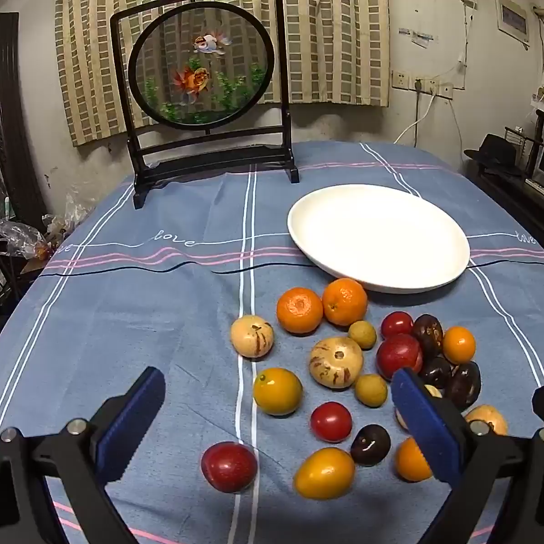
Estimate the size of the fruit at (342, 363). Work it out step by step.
Real span ≈ 4.5 cm
Edge pixels: (308, 363), (363, 363)
Apparent span = 363 - 308 = 55 px
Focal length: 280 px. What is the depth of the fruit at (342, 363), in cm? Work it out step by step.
Depth = focal length * real span / apparent span = 280 * 4.5 / 55 = 22.9 cm
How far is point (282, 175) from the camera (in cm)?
57.9
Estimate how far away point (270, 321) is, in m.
0.29
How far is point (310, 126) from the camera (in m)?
1.09
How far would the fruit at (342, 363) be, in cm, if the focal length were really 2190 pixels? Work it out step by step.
Depth = focal length * real span / apparent span = 2190 * 4.5 / 55 = 179.2 cm
